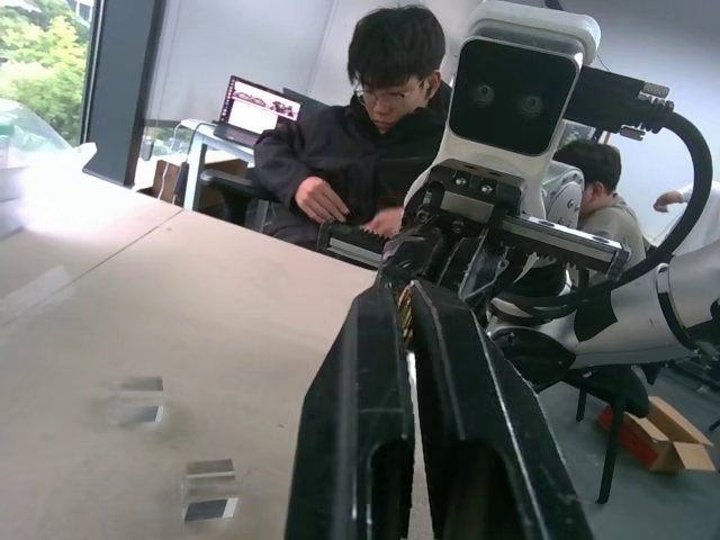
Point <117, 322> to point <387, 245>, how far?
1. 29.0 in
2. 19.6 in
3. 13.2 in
3. 13.2 in
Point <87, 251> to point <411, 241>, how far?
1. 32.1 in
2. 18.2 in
2. 18.2 in
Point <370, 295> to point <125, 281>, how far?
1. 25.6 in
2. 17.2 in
2. 17.2 in
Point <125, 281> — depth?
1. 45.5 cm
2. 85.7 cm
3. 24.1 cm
1. 45.5 cm
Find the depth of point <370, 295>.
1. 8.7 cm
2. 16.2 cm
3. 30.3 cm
1. 8.7 cm
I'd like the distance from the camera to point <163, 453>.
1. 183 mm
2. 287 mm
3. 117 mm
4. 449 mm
2. 287 mm
